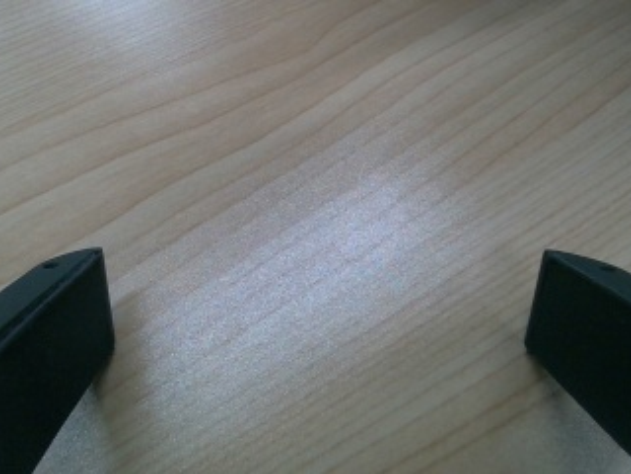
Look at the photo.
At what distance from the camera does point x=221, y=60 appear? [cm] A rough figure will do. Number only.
13
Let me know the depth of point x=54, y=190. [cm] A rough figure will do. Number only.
11
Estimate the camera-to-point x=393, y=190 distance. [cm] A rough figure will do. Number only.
12
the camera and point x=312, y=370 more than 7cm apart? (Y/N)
Y
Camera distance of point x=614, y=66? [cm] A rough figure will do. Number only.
14
